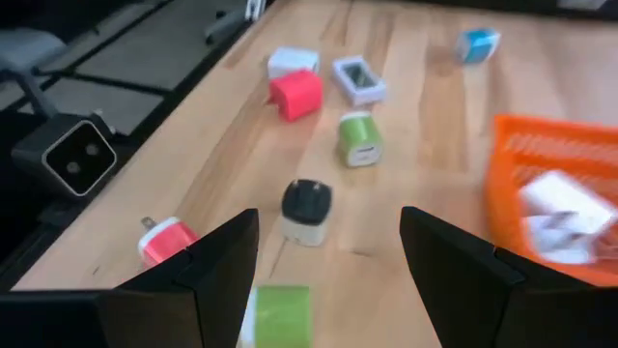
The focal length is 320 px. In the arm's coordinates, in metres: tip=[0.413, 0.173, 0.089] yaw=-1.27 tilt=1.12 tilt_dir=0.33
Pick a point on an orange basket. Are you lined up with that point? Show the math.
Orange basket: at (542, 145)
Where the gripper would land if it went straight down: (336, 322)
Offset right in the image ≈ 0.149 m
Offset up in the image ≈ 0.101 m
Image right, in the arm's axes = (cos(yaw), sin(yaw)) = (cos(-1.27), sin(-1.27)) = (0.296, -0.955)
Image up, in the arm's axes = (-sin(yaw), cos(yaw)) = (0.955, 0.296)
Move = offset right × image right + offset up × image up = 0.149 × (0.296, -0.955) + 0.101 × (0.955, 0.296) = (0.141, -0.112) m
Target = tip + move = (0.413, 0.173) + (0.141, -0.112) = (0.554, 0.061) m
Distance to move = √(0.141² + (-0.112)²) = 0.180 m
Lined up (within 0.02 m)? 0.180 ≥ 0.02, so no
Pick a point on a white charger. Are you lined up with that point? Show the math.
White charger: at (291, 59)
Where the gripper would land if it went straight down: (336, 322)
Offset right in the image ≈ -0.033 m
Offset up in the image ≈ 0.246 m
Image right, in the arm's axes = (cos(yaw), sin(yaw)) = (cos(-1.27), sin(-1.27)) = (0.296, -0.955)
Image up, in the arm's axes = (-sin(yaw), cos(yaw)) = (0.955, 0.296)
Move = offset right × image right + offset up × image up = -0.033 × (0.296, -0.955) + 0.246 × (0.955, 0.296) = (0.225, 0.104) m
Target = tip + move = (0.413, 0.173) + (0.225, 0.104) = (0.638, 0.277) m
Distance to move = √(0.225² + 0.104²) = 0.248 m
Lined up (within 0.02 m)? 0.248 ≥ 0.02, so no
